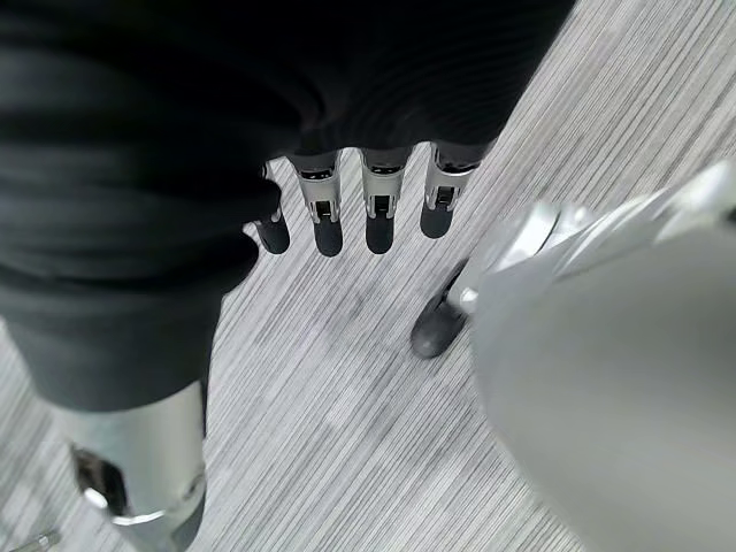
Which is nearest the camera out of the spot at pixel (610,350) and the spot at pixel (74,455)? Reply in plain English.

Of the spot at pixel (610,350) and the spot at pixel (74,455), the camera is closer to the spot at pixel (74,455).

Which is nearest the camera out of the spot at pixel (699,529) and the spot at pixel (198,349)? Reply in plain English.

Of the spot at pixel (699,529) and the spot at pixel (198,349), the camera is closer to the spot at pixel (198,349).

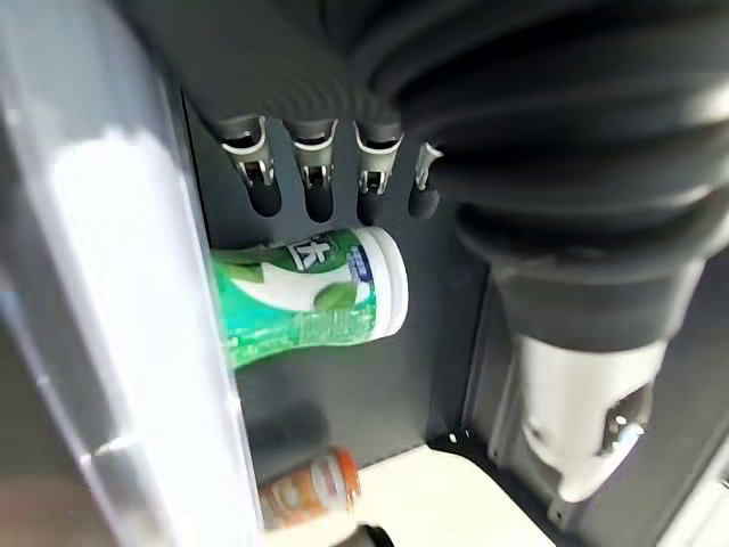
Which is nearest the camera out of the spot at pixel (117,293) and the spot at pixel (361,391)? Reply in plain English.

Of the spot at pixel (117,293) and the spot at pixel (361,391), the camera is closer to the spot at pixel (117,293).

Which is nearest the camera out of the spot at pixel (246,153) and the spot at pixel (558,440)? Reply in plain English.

Of the spot at pixel (246,153) and the spot at pixel (558,440), the camera is closer to the spot at pixel (558,440).

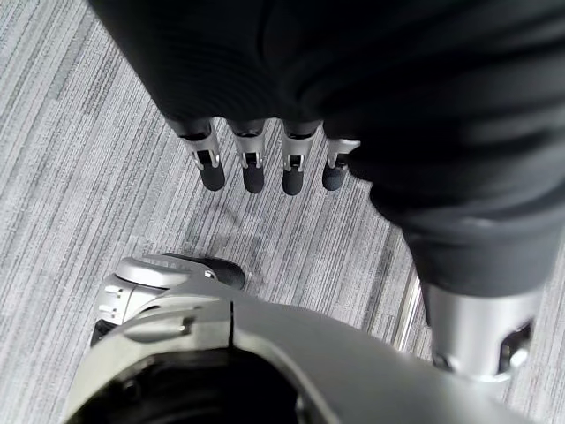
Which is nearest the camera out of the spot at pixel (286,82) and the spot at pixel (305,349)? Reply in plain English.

Of the spot at pixel (286,82) and the spot at pixel (305,349), the camera is closer to the spot at pixel (286,82).

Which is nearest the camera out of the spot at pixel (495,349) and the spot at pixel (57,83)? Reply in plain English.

Of the spot at pixel (495,349) and the spot at pixel (57,83), the camera is closer to the spot at pixel (495,349).

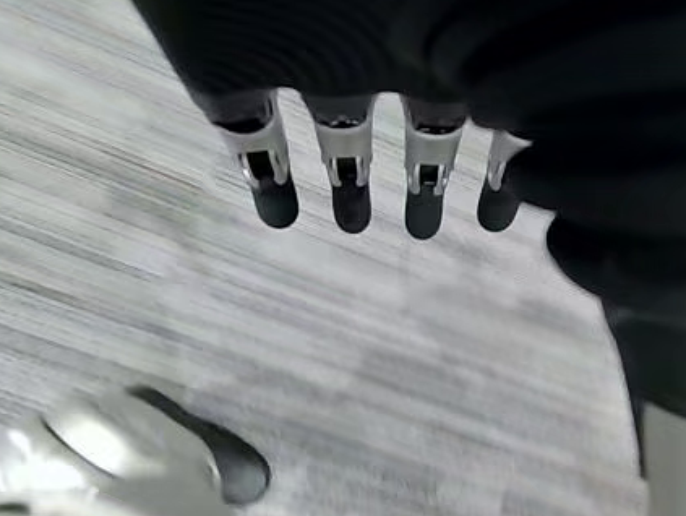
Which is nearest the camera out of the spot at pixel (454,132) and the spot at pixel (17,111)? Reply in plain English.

Of the spot at pixel (454,132) and the spot at pixel (17,111), the camera is closer to the spot at pixel (454,132).

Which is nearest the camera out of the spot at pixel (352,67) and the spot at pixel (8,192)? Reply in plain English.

Of the spot at pixel (352,67) and the spot at pixel (8,192), the camera is closer to the spot at pixel (352,67).

